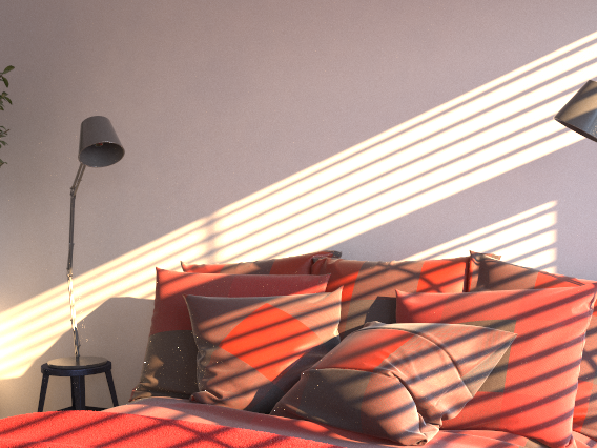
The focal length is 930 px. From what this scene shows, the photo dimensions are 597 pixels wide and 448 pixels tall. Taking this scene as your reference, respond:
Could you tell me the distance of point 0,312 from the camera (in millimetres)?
4980

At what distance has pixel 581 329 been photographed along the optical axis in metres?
3.04

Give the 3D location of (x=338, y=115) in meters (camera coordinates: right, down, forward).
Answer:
(0.17, -0.47, 4.05)

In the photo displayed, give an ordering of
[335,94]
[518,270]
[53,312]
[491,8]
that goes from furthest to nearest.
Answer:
[53,312]
[335,94]
[491,8]
[518,270]

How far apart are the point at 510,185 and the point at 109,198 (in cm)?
199

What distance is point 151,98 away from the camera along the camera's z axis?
449 centimetres

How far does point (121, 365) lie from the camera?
4620mm

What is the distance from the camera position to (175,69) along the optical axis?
14.5 feet

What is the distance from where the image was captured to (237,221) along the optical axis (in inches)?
169

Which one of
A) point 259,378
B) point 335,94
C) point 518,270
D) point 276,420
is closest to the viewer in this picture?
point 276,420

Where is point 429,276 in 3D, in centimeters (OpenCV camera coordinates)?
(50, 20, 358)

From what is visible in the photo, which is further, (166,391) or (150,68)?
(150,68)

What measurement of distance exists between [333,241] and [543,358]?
1.32 m

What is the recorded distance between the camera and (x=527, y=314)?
3084mm

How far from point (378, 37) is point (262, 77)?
0.57 metres

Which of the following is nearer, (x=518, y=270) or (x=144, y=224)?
(x=518, y=270)

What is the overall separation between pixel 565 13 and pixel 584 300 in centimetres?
118

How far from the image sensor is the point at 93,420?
2.63 m

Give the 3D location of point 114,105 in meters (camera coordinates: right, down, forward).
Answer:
(-0.91, -0.58, 4.59)

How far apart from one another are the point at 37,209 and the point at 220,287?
158 cm

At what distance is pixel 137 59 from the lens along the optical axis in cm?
452

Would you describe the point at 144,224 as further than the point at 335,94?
Yes

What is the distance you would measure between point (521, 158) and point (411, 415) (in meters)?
1.36
